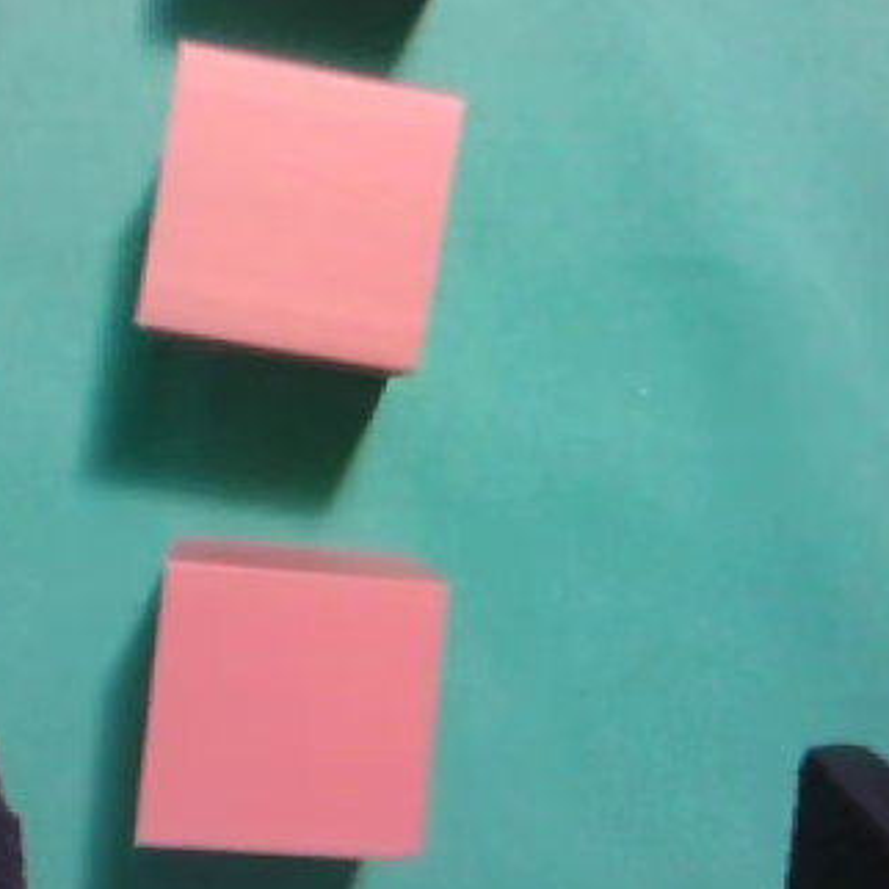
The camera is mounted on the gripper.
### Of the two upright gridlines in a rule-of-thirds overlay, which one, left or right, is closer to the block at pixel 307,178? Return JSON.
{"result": "left"}

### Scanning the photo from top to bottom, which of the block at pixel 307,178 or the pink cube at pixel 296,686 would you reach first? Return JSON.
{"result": "the block"}

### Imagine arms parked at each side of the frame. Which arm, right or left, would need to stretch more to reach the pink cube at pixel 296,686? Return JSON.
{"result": "right"}

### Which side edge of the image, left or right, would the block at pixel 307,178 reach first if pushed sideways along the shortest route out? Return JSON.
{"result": "left"}

